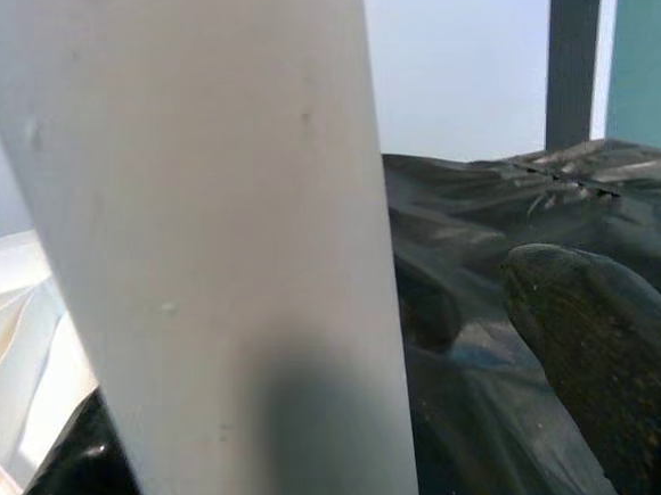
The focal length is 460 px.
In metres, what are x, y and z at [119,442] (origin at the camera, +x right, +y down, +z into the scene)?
(-0.030, 0.027, 0.065)

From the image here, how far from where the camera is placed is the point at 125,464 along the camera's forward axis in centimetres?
6.4

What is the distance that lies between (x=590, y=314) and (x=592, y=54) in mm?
626

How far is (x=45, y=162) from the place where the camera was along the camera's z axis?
73 millimetres

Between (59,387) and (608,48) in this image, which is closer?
(59,387)

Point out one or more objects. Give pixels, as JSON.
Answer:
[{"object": "leg", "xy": [190, 254]}]

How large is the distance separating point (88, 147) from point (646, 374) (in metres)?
0.088

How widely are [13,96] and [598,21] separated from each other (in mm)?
664

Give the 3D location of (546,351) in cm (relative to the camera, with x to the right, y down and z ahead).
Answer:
(3.8, 1.8, 8.2)

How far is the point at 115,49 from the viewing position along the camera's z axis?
65 mm

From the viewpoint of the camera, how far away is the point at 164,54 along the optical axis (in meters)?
0.065

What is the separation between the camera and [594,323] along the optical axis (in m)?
0.070

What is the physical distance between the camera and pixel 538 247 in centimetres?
9.2

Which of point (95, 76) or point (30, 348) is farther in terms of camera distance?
point (30, 348)

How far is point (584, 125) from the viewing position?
23.51 inches

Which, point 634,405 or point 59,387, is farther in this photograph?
point 59,387

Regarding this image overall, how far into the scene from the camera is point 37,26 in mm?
66
